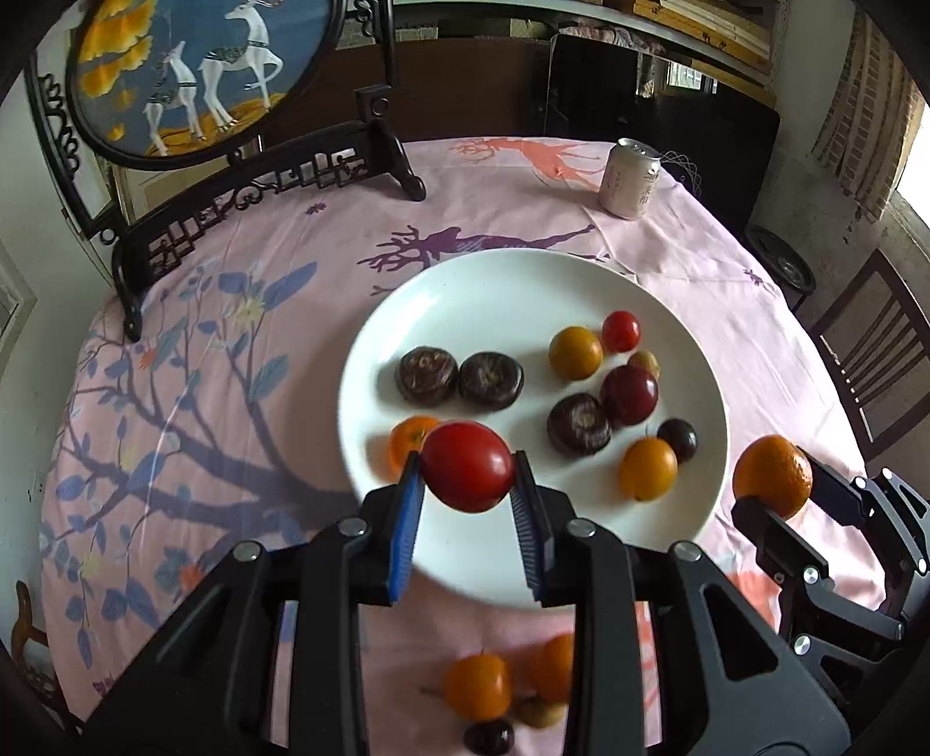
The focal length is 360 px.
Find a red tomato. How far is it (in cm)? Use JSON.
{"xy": [468, 466], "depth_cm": 10.7}
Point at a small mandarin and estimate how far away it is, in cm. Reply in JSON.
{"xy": [407, 439], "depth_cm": 18.5}
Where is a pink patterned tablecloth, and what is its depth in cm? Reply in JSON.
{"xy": [233, 407], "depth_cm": 23.0}
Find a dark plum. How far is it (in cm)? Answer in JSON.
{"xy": [629, 394], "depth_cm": 20.2}
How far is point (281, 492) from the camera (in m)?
0.198
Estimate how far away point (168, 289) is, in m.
0.303
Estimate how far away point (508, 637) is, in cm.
15.8
